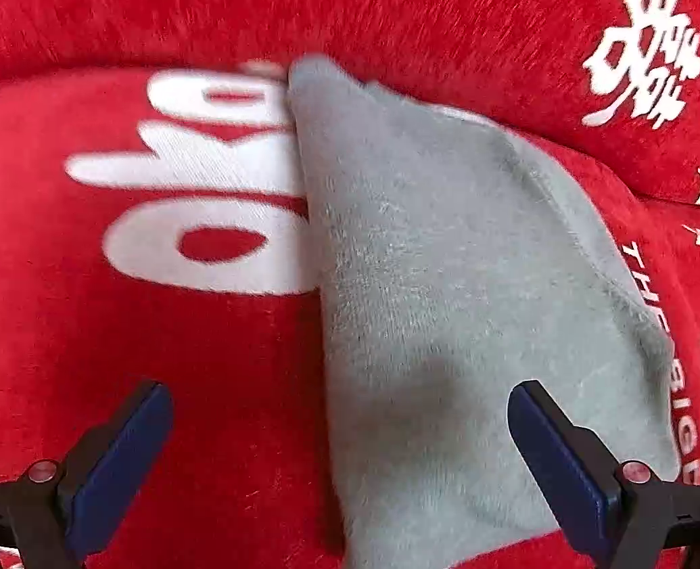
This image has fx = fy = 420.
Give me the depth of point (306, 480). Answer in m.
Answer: 0.160
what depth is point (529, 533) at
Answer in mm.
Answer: 139
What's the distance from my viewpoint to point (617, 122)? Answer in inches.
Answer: 13.1
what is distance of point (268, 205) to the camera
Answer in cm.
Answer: 22.7
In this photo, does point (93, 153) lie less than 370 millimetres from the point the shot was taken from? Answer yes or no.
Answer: Yes.
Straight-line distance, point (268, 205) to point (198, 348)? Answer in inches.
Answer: 3.6
